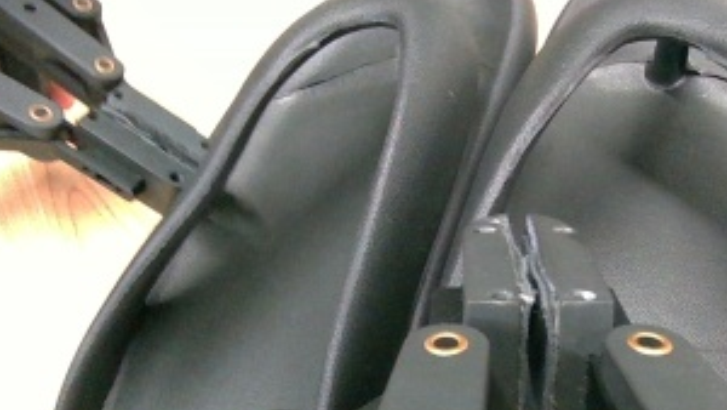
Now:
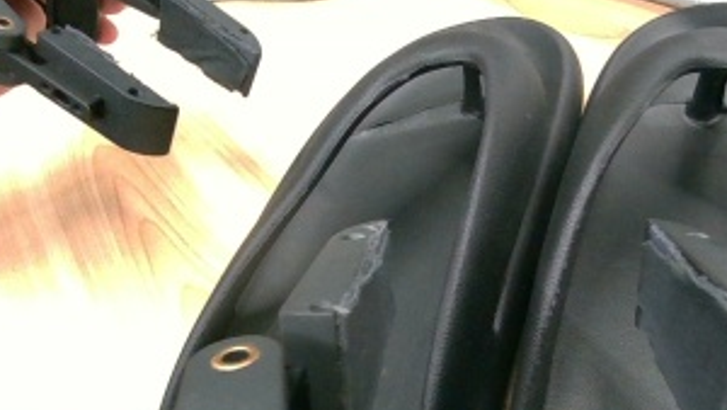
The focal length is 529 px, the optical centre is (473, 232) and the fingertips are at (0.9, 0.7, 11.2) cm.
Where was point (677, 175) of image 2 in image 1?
[628, 150]
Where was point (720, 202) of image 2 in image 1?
[673, 185]
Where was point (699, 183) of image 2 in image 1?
[651, 160]
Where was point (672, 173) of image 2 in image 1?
[623, 147]
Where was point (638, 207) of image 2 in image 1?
[581, 187]
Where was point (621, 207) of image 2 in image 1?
[561, 187]
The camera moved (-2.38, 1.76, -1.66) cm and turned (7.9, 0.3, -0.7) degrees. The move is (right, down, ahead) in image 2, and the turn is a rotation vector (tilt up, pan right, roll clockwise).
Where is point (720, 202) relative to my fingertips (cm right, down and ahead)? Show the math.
In image 1: (673, 185)
Lens distortion: small
With the camera's turn undone = (673, 185) rotated by (-7.9, -0.3, 0.7) degrees = (669, 261)
Shift in y = 261 − 202 = 59 px
Pixels from centre = 261 − 232 = 29 px
Depth = (focal length × move down − pixels from centre × move ahead) ÷ shift = (529 × 1.76 − 29 × (-1.66)) ÷ 59 = (931.04 − (-48.14)) ÷ 59 = 979.18 ÷ 59 = 16.6 cm
Right of the camera = (x − centre x) × depth ÷ focal length = (720 − 473) × 16.6 ÷ 529 = 7.8 cm
Down from the camera = (y − centre y) × depth ÷ focal length = (202 − 232) × 16.6 ÷ 529 = -0.9 cm
Offset = (right, down, depth) − fingertips = (7.8, -0.9, 16.6) − (0.9, 0.7, 11.2) = (6.9, -1.6, 5.4) cm
Would the fingertips close on that exact spot? no
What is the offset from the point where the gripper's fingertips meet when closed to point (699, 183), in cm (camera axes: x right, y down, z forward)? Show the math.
In image 1: (651, 160)
Lens distortion: small
With the camera's turn undone = (651, 160) rotated by (-7.9, -0.3, 0.7) degrees = (647, 236)
Shift in y = 236 − 183 = 53 px
Pixels from centre = 236 − 232 = 4 px
Depth = (focal length × move down − pixels from centre × move ahead) ÷ shift = (529 × 1.76 − 4 × (-1.66)) ÷ 53 = (931.04 − (-6.64)) ÷ 53 = 937.68 ÷ 53 = 17.7 cm
Right of the camera = (x − centre x) × depth ÷ focal length = (699 − 473) × 17.7 ÷ 529 = 7.6 cm
Down from the camera = (y − centre y) × depth ÷ focal length = (183 − 232) × 17.7 ÷ 529 = -1.6 cm
Offset = (right, down, depth) − fingertips = (7.6, -1.6, 17.7) − (0.9, 0.7, 11.2) = (6.7, -2.3, 6.5) cm
Would the fingertips close on that exact spot? no
